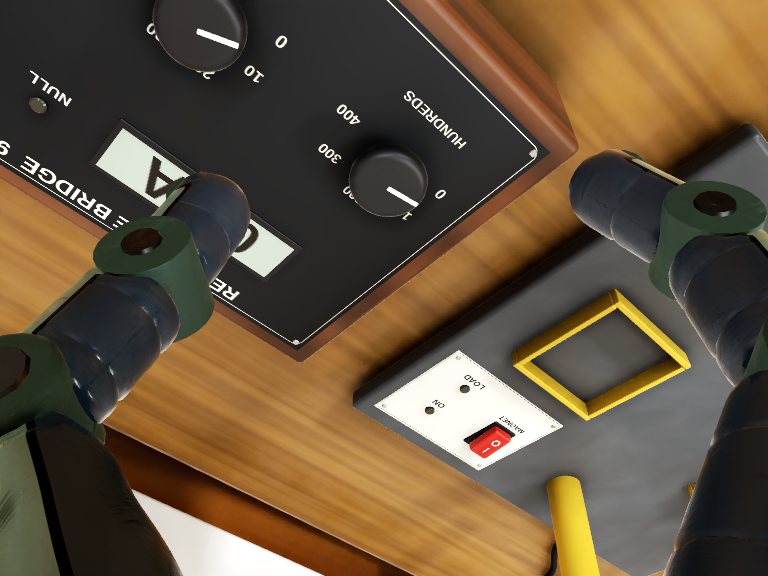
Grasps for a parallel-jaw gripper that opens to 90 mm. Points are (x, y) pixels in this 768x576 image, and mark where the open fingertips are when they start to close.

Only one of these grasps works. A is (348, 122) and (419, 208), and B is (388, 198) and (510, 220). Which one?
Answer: A

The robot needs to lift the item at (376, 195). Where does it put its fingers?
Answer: [[323, 161], [454, 168]]

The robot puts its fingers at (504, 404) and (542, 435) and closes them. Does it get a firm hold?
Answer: No

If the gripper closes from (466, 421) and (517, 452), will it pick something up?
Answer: Yes

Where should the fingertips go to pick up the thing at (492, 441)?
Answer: [[472, 426], [506, 449]]

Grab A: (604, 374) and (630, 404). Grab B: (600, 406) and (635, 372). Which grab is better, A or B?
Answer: A

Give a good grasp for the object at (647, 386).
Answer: [[548, 314], [584, 330]]

